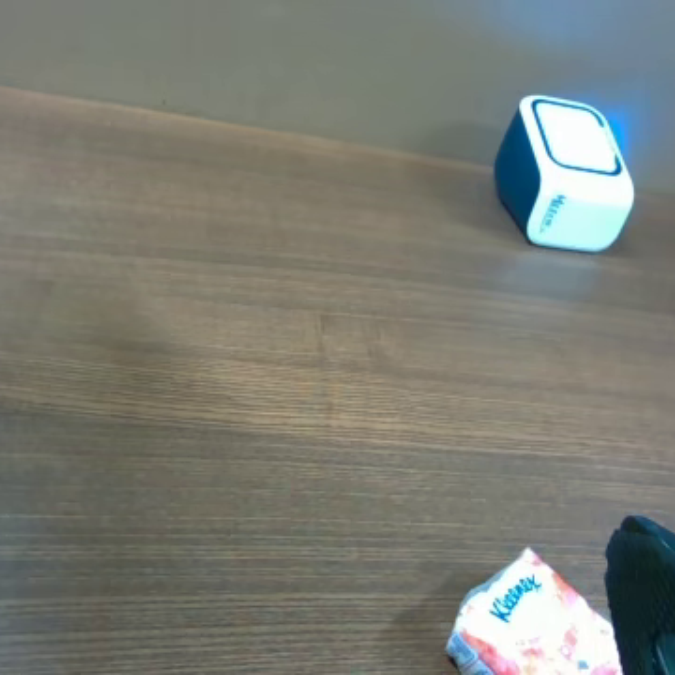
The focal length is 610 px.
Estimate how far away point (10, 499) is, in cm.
25.5
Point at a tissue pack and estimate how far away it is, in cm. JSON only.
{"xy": [539, 615], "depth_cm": 23.0}
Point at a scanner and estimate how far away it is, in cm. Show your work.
Pixel: (567, 173)
Edges: (494, 163), (632, 186)
Apparent span = √((632 − 494)² + (186 − 163)²) = 140 px
Physical span ≈ 11.9 cm
Distance = focal length × physical span / apparent span = 610 × 11.9 / 140 = 51.9 cm
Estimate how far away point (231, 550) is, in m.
0.257
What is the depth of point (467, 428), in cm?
33.9
